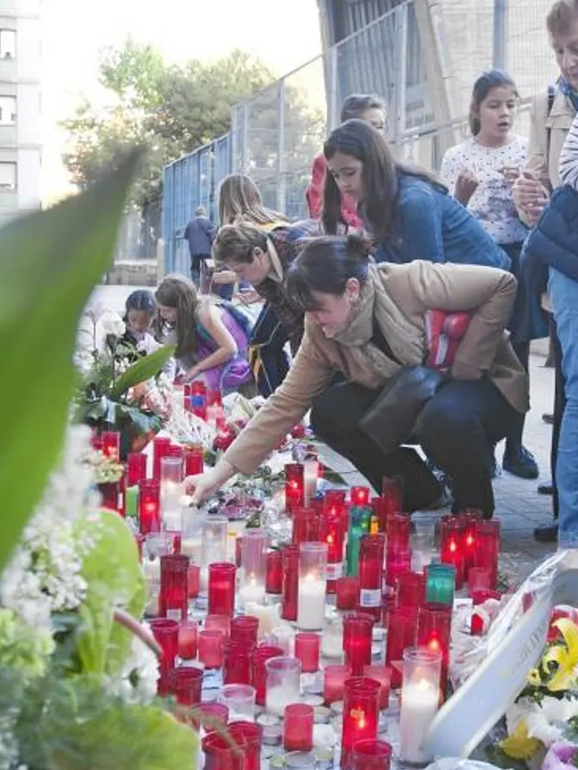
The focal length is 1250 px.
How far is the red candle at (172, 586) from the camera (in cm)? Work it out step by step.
Opposite edges: (175, 552), (173, 618)
True size ≈ 19.0 cm
Apparent size = √((175 − 173)² + (618 − 552)²) = 66 px
Depth = focal length × true size / apparent size = 1250 × 19.0 / 66 = 359.8 cm
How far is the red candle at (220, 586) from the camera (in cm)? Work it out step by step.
Opposite edges: (222, 561), (221, 616)
True size ≈ 15.8 cm
Apparent size = √((222 − 221)² + (616 − 561)²) = 55 px
Depth = focal length × true size / apparent size = 1250 × 15.8 / 55 = 359.1 cm
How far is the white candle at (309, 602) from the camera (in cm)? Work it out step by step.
Opposite edges: (312, 576), (310, 630)
True size ≈ 16.5 cm
Apparent size = √((312 − 310)² + (630 − 576)²) = 54 px
Depth = focal length × true size / apparent size = 1250 × 16.5 / 54 = 381.9 cm
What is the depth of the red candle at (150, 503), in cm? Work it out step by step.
Opposite edges: (148, 478), (149, 534)
True size ≈ 20.1 cm
Apparent size = √((149 − 148)² + (534 − 478)²) = 56 px
Depth = focal length × true size / apparent size = 1250 × 20.1 / 56 = 448.7 cm
